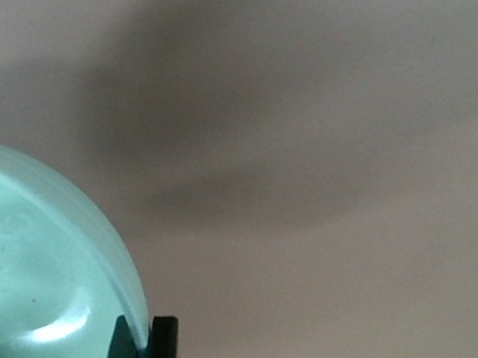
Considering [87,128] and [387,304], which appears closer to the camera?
[87,128]

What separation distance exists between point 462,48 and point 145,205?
0.540 ft

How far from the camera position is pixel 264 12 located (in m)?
0.218

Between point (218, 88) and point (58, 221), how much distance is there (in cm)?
12.6

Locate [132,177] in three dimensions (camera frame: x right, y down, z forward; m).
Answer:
(-0.055, -0.001, 0.262)

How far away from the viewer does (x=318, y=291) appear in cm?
30.2

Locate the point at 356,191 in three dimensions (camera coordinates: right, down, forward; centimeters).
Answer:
(5.7, 0.6, 26.6)

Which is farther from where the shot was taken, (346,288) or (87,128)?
(346,288)

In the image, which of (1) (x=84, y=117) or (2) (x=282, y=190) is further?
(2) (x=282, y=190)

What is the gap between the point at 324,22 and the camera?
0.220 m

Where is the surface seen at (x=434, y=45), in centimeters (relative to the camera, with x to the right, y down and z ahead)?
(8.1, -5.7, 22.5)

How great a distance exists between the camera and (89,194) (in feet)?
0.879

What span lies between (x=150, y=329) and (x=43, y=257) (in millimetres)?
58

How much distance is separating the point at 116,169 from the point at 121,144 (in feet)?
0.049

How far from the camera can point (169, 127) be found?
0.247 metres

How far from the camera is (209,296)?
0.305m

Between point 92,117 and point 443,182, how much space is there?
17.2 centimetres

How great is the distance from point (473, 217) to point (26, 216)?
8.39 inches

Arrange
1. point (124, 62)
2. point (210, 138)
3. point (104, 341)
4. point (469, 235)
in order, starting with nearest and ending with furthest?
point (104, 341)
point (124, 62)
point (210, 138)
point (469, 235)

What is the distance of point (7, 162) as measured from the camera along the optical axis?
138mm

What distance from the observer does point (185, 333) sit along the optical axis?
321 millimetres

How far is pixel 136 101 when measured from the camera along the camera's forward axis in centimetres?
24.0

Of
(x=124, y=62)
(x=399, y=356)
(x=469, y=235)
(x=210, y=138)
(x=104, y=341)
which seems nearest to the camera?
(x=104, y=341)
